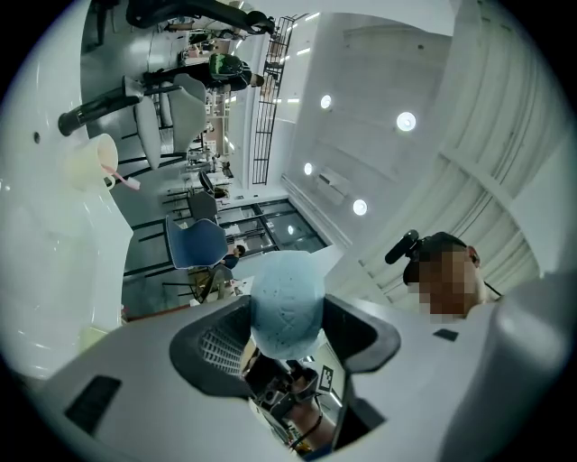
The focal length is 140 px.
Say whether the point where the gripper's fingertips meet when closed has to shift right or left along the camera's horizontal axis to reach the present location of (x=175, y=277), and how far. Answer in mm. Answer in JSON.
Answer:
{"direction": "left", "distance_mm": 1563}

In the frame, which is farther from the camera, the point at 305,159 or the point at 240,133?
the point at 305,159

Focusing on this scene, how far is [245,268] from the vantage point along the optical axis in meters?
4.03

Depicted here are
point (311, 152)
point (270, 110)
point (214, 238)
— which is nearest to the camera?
point (214, 238)

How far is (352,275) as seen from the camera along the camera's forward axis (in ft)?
7.14

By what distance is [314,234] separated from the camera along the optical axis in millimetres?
5652

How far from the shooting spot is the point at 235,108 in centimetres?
422.2

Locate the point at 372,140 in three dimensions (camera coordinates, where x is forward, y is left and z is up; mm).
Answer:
(3608, -2851, 3002)

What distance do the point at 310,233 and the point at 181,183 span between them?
4815 millimetres

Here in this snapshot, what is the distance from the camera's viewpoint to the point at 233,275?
3.77 meters

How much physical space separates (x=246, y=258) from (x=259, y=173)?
13.539 ft

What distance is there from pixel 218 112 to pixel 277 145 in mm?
2872

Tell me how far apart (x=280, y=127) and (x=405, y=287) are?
6.79 metres

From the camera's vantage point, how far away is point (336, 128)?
14.955 feet

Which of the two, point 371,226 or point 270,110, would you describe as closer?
point 371,226

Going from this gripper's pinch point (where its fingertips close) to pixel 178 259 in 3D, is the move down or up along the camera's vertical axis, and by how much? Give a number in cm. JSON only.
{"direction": "down", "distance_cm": 15.6}

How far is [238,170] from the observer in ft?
19.29

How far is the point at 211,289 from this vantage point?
1205 mm

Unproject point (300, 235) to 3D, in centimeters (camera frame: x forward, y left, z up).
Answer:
(542.0, -54.4, -22.3)

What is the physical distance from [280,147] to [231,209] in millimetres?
3698

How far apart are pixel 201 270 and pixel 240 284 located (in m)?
0.93

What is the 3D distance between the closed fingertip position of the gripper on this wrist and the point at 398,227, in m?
1.78

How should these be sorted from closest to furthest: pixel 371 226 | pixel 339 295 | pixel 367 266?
pixel 371 226 → pixel 367 266 → pixel 339 295

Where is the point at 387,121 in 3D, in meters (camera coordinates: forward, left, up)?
(2.956, -3.087, 3.368)

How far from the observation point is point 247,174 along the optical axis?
5.79m

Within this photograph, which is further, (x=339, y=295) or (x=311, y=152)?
(x=311, y=152)

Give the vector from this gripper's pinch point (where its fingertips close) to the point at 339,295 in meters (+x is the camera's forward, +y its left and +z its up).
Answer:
(2.498, -1.094, -1.320)
